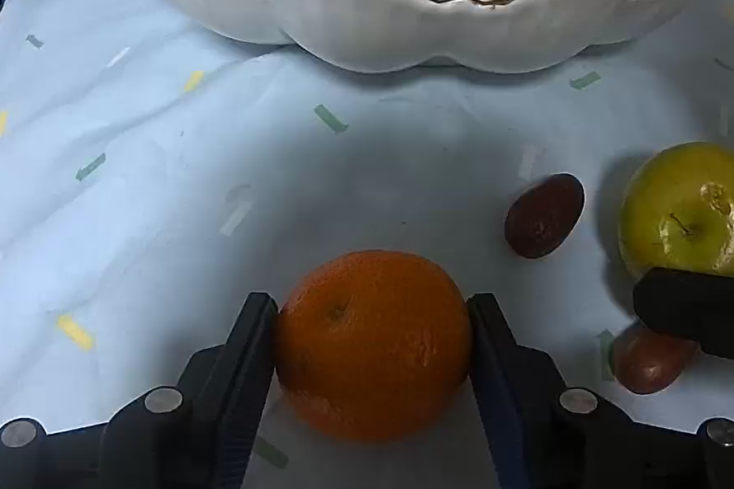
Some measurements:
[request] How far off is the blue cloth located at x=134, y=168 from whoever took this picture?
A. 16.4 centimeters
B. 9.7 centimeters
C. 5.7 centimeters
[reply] A. 16.4 centimeters
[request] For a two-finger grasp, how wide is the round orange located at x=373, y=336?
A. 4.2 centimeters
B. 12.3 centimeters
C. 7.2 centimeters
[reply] A. 4.2 centimeters
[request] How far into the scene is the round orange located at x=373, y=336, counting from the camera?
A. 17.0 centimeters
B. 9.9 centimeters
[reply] B. 9.9 centimeters
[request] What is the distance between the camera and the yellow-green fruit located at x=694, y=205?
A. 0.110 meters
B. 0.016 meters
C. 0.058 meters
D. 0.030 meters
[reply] A. 0.110 meters
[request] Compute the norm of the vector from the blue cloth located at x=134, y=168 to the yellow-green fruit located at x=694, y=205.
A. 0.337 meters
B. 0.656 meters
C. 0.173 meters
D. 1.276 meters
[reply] C. 0.173 meters
